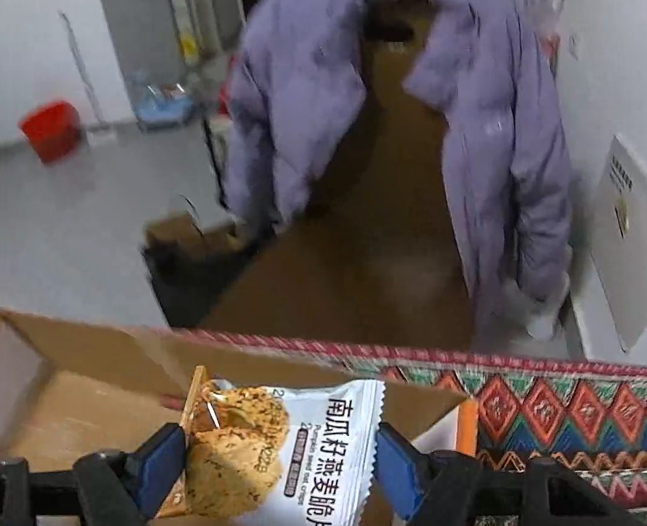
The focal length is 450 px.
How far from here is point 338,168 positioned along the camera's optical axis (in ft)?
2.889

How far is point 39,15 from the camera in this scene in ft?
6.105

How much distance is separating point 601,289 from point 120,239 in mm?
1663

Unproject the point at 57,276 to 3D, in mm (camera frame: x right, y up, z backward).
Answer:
(-1031, -24, -1552)

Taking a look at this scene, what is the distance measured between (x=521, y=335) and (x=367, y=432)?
1230 mm

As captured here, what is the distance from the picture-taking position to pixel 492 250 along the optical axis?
2.656 feet

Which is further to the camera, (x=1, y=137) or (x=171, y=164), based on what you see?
(x=1, y=137)

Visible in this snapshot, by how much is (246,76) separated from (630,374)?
31.74 inches

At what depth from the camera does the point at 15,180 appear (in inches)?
86.16

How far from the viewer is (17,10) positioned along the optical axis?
1.818m

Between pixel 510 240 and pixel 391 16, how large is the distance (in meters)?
0.503

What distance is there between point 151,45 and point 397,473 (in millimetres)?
2937

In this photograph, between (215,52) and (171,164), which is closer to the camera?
(171,164)

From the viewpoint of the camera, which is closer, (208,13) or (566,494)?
(566,494)

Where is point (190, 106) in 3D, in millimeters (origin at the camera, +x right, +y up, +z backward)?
(-722, 900, -2380)

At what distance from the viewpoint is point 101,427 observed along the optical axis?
268mm

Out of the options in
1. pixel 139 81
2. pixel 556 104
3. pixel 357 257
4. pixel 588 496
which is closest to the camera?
pixel 588 496

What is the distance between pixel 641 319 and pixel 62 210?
2.224 meters

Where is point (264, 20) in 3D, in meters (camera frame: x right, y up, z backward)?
(-0.098, 0.459, -0.758)

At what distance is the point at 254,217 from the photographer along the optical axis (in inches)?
43.04

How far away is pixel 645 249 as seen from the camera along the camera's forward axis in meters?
0.786

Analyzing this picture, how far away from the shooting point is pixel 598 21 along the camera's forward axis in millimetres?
947

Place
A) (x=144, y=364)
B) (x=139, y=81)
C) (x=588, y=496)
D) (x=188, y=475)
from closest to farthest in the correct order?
(x=588, y=496) < (x=188, y=475) < (x=144, y=364) < (x=139, y=81)
